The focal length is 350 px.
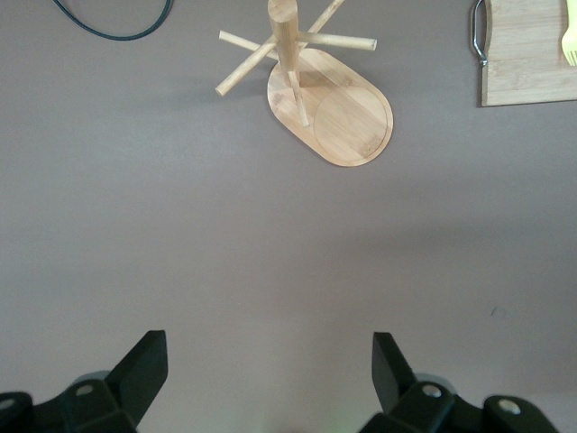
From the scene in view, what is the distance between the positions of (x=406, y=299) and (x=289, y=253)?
0.226 metres

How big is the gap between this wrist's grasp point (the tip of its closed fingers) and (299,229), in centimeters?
44.6

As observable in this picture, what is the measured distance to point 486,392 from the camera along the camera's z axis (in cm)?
65.6

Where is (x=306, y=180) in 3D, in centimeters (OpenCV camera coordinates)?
(2.5, -6.7, 59.3)

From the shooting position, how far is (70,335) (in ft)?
2.133

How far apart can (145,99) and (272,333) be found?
0.462m

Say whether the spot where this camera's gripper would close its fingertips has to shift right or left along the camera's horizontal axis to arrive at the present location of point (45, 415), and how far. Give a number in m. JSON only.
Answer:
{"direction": "left", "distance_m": 0.061}

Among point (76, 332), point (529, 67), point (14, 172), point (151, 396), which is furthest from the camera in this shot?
point (76, 332)

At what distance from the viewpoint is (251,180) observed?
59.4 centimetres

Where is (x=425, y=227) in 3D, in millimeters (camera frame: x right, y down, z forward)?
(231, 13, 603)

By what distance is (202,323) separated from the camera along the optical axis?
25.26 inches

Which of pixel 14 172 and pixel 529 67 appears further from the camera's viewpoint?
pixel 14 172

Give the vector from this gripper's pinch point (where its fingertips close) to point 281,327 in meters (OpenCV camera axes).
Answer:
(-0.007, 0.135, 0.476)

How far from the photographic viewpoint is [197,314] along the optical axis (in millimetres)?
638

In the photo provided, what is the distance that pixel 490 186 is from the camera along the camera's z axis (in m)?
0.589

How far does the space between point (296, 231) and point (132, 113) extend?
0.339 m

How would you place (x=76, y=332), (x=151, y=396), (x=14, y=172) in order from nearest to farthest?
(x=151, y=396) → (x=14, y=172) → (x=76, y=332)

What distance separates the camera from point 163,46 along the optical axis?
0.559 meters

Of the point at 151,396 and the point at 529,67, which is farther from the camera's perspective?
the point at 529,67

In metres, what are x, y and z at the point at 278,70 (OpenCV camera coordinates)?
(-0.021, -0.238, 0.554)

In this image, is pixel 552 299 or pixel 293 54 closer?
pixel 293 54

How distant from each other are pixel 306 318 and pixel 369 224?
20.6cm

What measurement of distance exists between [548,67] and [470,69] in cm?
11.4

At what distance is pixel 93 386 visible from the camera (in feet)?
0.348

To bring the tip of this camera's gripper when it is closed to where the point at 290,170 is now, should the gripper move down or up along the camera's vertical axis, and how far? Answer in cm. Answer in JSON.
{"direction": "up", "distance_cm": 14.6}

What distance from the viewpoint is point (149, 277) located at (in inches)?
24.70

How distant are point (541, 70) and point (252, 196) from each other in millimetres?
497
